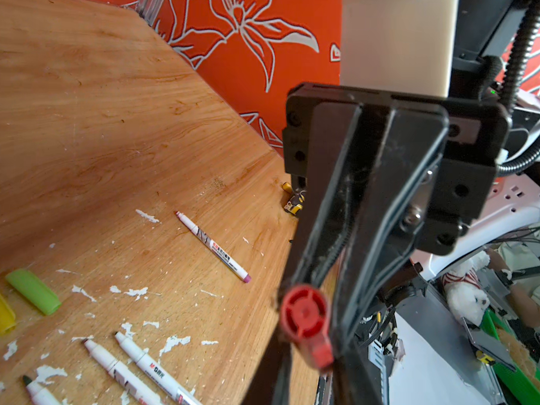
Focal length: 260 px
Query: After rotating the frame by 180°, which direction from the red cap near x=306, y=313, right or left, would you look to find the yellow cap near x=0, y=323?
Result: Right.
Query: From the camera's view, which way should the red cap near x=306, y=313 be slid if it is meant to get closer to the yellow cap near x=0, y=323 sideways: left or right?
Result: Left.
